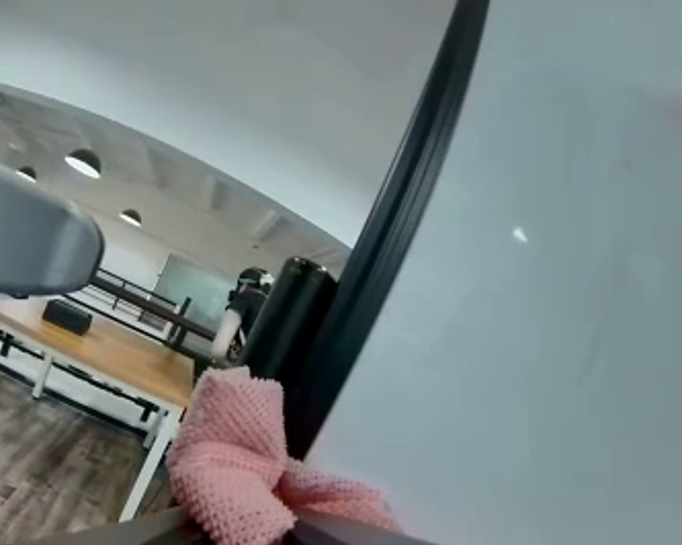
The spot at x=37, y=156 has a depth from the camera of 459 centimeters.
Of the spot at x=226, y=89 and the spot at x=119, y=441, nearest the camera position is the spot at x=119, y=441.
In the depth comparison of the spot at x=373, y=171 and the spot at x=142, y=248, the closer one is the spot at x=373, y=171.
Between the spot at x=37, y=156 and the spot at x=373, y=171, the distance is 680 centimeters.
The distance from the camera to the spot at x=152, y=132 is 200 centimeters.
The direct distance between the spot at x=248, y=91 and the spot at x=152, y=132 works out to 83 centimeters.
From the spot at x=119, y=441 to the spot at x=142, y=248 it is 592 centimeters.
